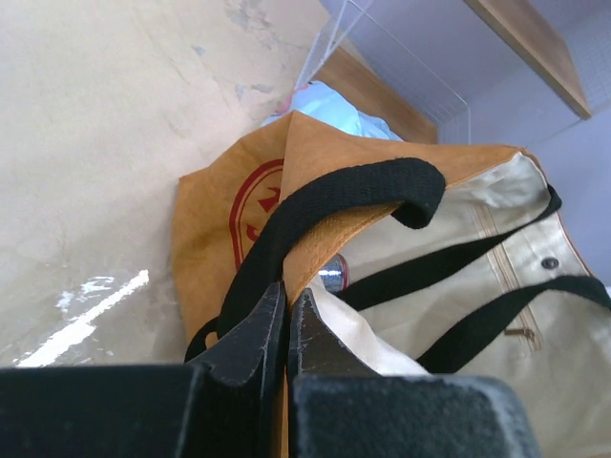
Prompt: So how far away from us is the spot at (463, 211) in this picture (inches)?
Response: It's about 10.6 inches away.

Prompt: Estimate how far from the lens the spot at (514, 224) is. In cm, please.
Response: Depth: 27.0 centimetres.

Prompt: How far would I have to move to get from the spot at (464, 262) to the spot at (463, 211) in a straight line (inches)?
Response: I get 1.7 inches.

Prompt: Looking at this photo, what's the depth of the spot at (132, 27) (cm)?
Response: 43.5 centimetres or so.

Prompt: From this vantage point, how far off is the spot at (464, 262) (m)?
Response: 0.284 metres, roughly.

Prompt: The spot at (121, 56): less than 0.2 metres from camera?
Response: no

